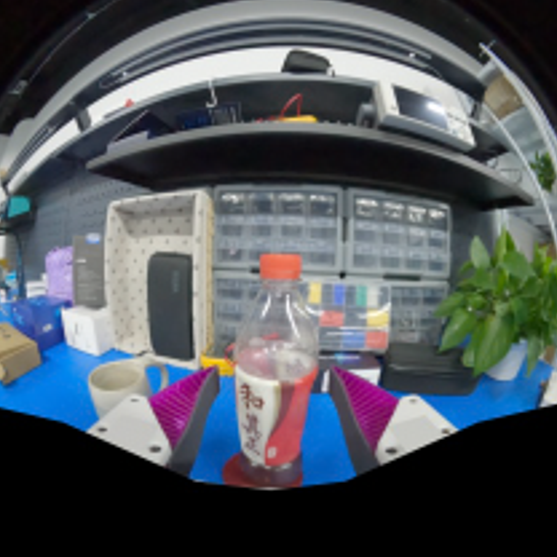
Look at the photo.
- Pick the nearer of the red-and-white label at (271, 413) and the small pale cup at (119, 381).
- The red-and-white label
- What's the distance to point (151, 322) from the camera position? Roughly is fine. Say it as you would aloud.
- Forty-three centimetres
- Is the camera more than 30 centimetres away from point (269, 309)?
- No
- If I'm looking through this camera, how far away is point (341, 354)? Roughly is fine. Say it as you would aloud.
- Forty-two centimetres
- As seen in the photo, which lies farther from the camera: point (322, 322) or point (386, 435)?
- Point (322, 322)
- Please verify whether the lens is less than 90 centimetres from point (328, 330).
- Yes
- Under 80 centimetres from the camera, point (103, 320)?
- Yes
